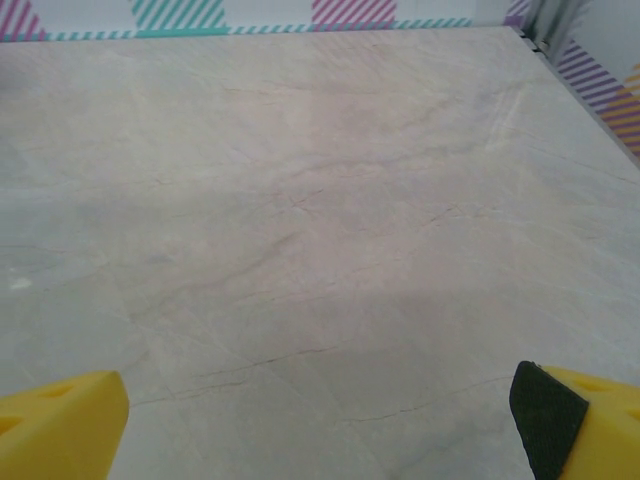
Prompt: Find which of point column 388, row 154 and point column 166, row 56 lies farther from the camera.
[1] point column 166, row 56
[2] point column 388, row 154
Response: 1

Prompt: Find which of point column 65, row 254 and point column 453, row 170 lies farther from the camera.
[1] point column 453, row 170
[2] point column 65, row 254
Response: 1

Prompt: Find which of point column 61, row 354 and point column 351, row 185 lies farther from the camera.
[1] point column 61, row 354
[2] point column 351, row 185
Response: 2

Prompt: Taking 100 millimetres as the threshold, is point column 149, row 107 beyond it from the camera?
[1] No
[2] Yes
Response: 2

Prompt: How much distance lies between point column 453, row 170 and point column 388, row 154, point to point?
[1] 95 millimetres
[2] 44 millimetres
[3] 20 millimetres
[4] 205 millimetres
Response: 2

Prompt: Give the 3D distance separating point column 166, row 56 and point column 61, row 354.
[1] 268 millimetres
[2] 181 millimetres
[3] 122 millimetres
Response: 1

